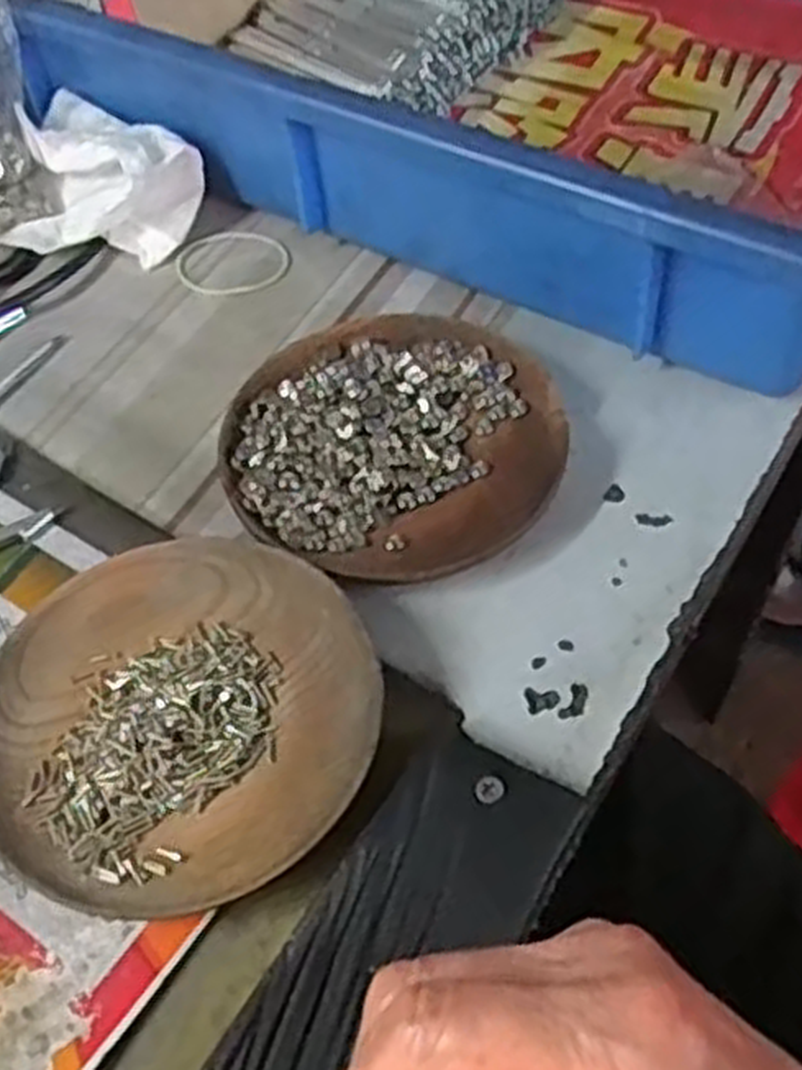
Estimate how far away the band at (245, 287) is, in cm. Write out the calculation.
Edge pixels: (174, 269), (291, 257)
Physical size ≈ 5.0 cm
Apparent size = sqrt((291 - 174)^2 + (269 - 257)^2) = 118 px
Focal length ≈ 1060 px
Distance = focal length * physical size / apparent size = 1060 * 5.0 / 118 = 44.9 cm
